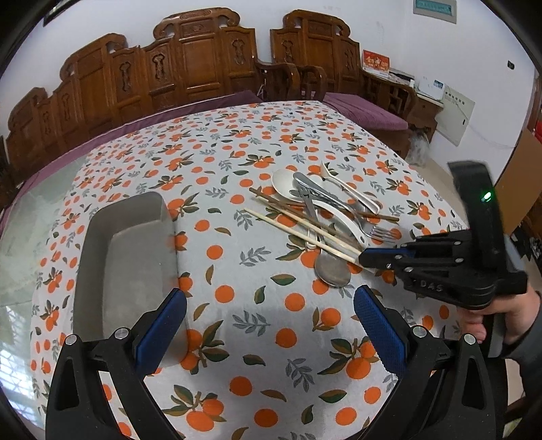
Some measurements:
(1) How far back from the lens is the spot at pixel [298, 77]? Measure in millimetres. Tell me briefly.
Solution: In this image, the depth of the spot at pixel [298, 77] is roughly 638 millimetres.
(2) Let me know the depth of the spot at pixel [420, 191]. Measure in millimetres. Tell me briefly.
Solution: The estimated depth of the spot at pixel [420, 191] from the camera is 346 millimetres.
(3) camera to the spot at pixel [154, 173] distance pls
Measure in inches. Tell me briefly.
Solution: The depth of the spot at pixel [154, 173] is 14.1 inches.
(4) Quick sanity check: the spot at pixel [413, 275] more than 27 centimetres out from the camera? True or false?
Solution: false
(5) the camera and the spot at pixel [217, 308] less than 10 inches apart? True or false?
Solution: true
